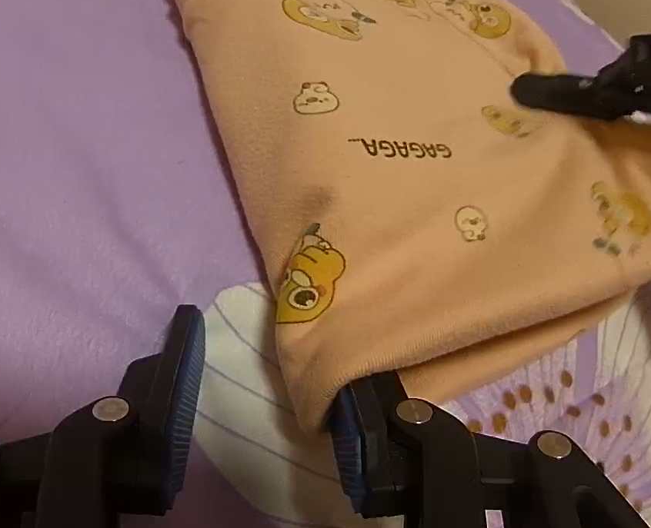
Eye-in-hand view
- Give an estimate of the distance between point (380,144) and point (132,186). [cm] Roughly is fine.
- Around 7 cm.
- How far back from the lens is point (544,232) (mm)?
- Around 141 mm.
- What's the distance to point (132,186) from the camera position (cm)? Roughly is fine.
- Around 12 cm.
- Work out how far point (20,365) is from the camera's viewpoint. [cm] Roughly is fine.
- Around 9 cm.
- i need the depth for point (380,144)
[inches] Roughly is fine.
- Around 5 in.
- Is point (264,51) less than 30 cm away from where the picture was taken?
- Yep.
